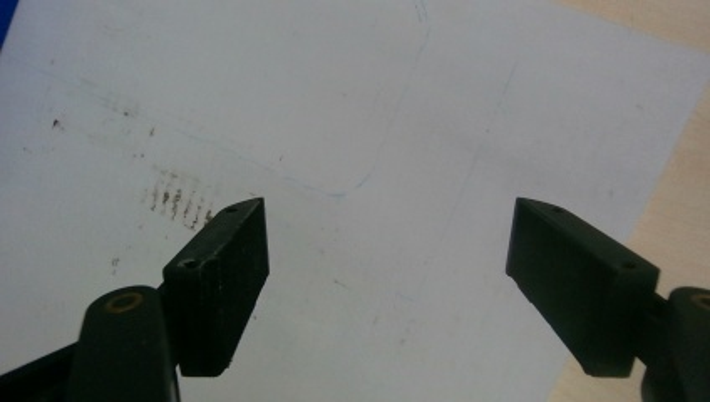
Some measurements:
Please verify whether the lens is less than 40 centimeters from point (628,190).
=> yep
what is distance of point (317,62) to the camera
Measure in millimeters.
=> 300 millimeters
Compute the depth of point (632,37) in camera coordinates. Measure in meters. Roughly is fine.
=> 0.26 meters
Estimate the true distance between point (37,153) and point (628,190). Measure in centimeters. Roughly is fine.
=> 51 centimeters
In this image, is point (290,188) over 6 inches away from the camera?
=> yep
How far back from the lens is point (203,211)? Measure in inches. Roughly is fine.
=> 13 inches
